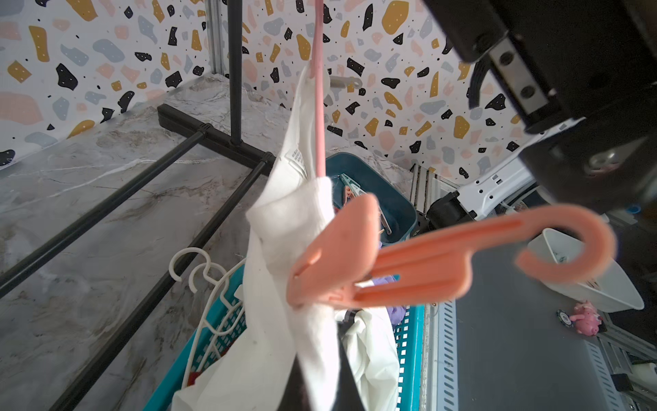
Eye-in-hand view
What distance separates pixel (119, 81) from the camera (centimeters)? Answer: 52.8
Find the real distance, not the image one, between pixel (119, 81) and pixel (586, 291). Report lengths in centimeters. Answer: 120.7
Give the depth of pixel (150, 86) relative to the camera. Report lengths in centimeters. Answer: 59.7
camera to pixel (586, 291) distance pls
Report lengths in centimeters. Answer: 56.6
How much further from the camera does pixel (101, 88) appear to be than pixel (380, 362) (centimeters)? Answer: 25.6
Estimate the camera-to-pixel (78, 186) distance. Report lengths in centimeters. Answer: 41.0
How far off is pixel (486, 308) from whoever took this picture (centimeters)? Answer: 51.7
